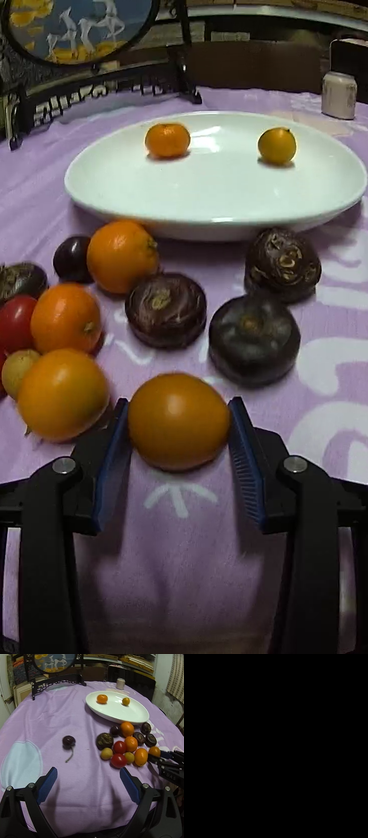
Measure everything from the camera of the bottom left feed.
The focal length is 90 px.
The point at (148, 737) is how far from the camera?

211 mm

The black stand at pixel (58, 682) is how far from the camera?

456 mm

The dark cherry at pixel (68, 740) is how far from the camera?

178 mm

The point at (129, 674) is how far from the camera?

1584 mm

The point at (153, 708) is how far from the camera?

385 mm

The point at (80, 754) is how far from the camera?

187 mm

